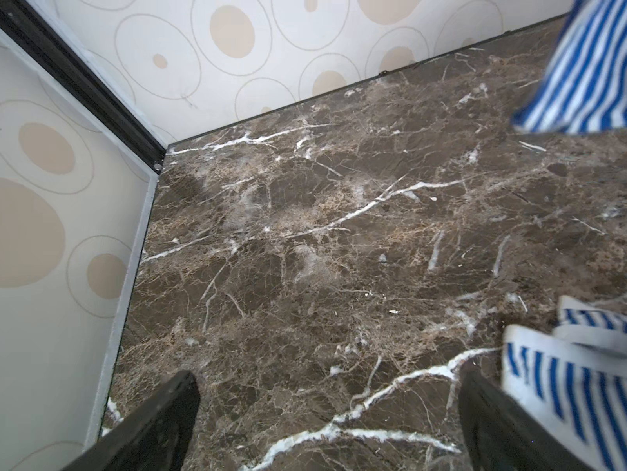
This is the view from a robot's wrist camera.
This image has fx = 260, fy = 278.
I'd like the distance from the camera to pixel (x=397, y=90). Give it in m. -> roughly 0.363 meters
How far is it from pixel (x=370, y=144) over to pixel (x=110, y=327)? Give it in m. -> roughly 0.395 meters
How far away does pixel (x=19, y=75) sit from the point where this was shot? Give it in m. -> roughly 0.325 meters
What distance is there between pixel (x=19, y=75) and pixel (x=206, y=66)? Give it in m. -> roughly 0.205 meters
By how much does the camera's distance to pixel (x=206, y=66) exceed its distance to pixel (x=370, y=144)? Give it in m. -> roughly 0.062 meters
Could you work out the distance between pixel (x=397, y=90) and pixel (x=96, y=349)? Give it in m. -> roughly 0.493 meters
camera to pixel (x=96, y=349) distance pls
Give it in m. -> roughly 0.328 meters
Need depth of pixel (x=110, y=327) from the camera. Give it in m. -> roughly 0.352 meters
